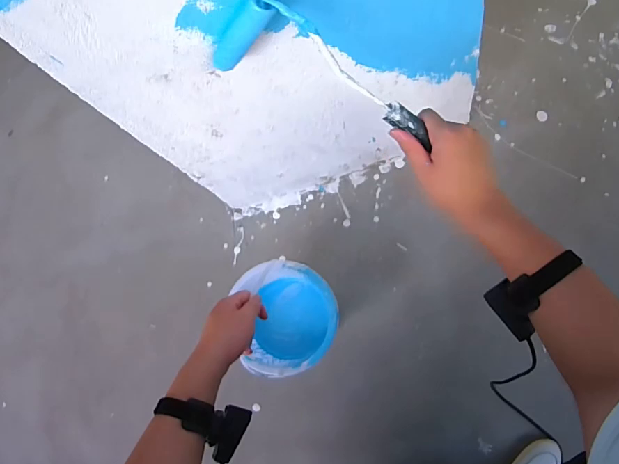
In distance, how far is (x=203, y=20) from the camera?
0.370 metres

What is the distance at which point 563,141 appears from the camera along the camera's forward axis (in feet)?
2.342

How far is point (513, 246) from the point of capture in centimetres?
39.2

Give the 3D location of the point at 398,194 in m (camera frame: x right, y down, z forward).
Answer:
(0.163, -0.067, 0.769)

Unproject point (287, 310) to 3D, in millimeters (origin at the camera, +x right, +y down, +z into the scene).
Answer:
(-36, 135, 729)

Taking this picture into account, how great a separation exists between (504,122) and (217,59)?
588 mm

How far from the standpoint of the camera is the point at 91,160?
96.9 cm

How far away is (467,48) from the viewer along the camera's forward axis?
20.26 inches

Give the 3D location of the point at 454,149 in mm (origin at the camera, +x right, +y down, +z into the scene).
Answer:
(152, -84, 425)

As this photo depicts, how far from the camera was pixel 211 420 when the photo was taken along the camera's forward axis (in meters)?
0.430

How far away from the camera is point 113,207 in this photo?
36.61 inches

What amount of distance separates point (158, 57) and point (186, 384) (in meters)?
0.345

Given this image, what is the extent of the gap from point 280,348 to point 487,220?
0.420 m

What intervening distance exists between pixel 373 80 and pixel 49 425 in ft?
3.494

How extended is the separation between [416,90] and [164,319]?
64.8 cm

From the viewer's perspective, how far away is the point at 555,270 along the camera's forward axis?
0.364 meters

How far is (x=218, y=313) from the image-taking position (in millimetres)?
522

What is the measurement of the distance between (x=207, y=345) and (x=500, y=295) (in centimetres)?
32.3
